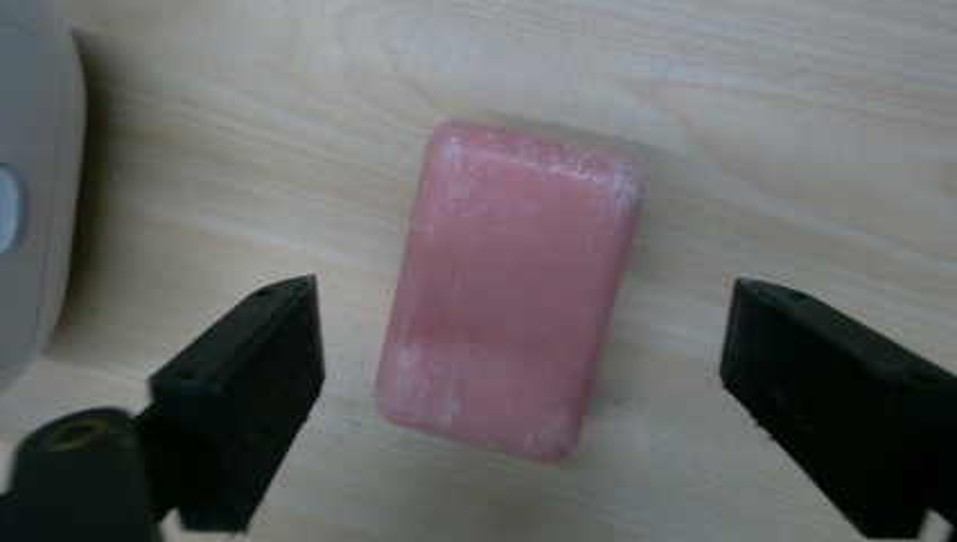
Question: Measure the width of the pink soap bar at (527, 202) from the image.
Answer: 0.050 metres

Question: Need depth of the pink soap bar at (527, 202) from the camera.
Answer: 0.112 metres

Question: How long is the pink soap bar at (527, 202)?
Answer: 0.073 metres

